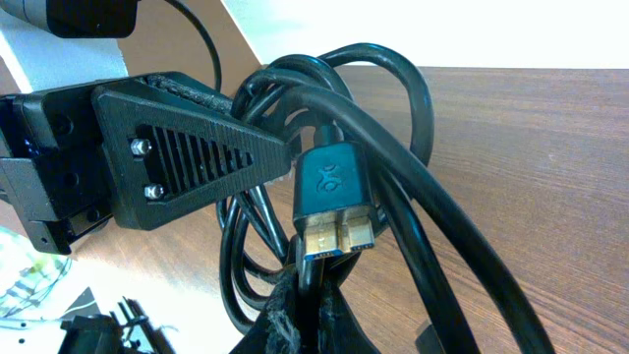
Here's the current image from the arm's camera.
What 3D move, in the hand's own frame, puts the fingertips on the plug seen at (332, 203) (cm)? No need to be exact.
right 1, up 3 and back 0
